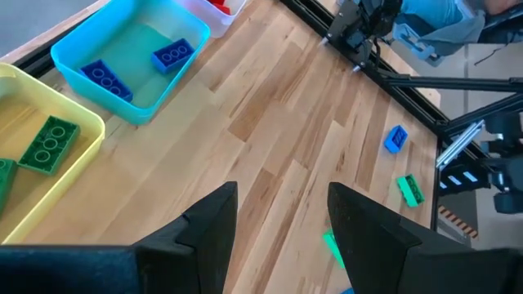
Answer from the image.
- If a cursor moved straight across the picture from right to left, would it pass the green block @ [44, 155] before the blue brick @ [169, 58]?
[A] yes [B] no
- B
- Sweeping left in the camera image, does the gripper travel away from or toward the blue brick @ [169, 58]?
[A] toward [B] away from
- A
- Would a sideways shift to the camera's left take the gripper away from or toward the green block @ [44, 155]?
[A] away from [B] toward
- B
